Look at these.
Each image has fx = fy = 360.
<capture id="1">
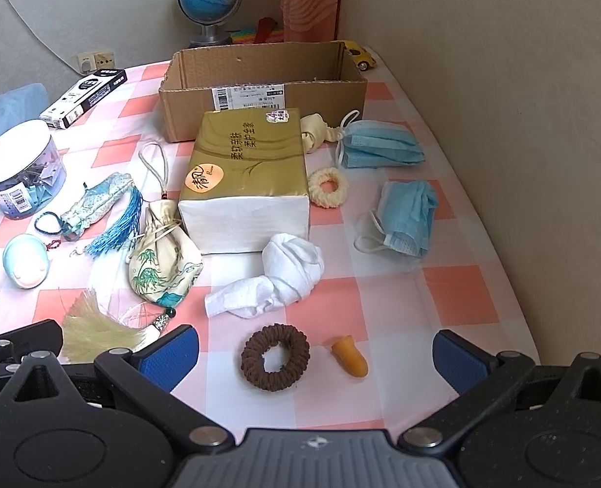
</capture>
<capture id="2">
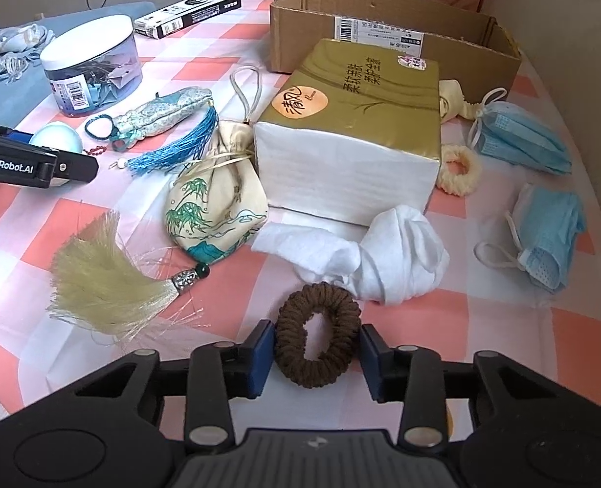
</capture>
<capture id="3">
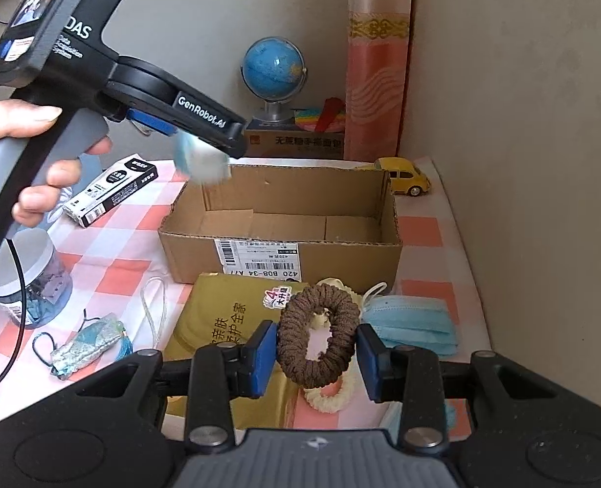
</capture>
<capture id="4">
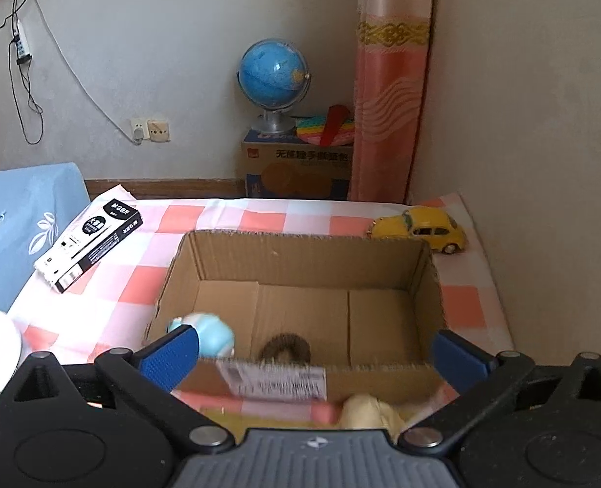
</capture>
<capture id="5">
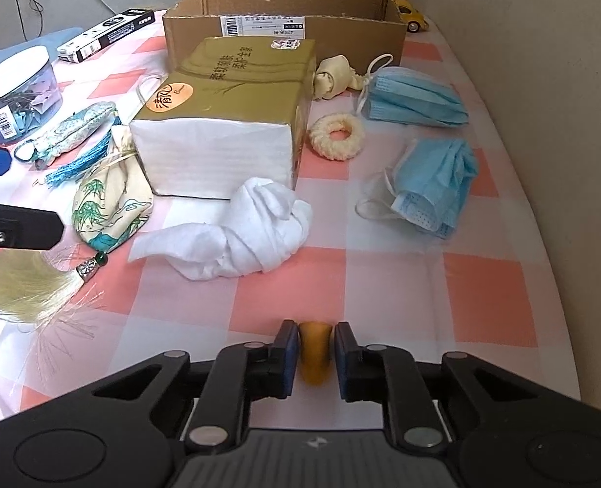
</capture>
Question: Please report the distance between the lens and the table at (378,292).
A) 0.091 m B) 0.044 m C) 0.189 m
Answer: C)

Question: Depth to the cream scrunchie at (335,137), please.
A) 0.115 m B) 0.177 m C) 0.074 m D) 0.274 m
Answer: D)

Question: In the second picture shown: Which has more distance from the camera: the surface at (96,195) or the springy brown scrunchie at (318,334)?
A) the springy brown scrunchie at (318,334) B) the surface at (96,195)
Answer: B)

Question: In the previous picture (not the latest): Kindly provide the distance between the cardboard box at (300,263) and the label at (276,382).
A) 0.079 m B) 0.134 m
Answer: B)

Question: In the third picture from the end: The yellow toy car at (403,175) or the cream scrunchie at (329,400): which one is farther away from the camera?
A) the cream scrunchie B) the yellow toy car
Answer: B)

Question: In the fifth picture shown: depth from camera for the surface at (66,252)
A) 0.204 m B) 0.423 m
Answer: A)

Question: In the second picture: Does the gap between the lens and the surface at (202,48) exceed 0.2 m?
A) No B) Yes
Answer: B)

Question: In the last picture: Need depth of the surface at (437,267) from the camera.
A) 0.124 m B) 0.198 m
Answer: B)

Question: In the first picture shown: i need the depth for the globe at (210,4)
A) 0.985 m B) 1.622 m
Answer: A)

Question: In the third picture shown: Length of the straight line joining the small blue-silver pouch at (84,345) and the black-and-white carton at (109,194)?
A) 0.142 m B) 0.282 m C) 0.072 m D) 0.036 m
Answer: B)

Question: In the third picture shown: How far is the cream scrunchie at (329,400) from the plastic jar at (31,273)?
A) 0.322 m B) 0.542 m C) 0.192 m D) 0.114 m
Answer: A)

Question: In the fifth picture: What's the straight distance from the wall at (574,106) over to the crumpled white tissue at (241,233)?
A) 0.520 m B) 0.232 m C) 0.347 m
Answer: B)

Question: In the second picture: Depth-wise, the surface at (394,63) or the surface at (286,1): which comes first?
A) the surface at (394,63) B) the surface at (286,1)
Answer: A)

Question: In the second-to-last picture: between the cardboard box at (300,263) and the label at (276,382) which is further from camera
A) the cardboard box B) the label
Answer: A)

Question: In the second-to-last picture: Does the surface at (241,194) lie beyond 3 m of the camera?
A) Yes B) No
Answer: B)

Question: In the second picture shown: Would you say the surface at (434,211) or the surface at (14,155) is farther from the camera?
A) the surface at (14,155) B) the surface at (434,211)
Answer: B)

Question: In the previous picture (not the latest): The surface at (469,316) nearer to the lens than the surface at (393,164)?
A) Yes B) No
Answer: A)

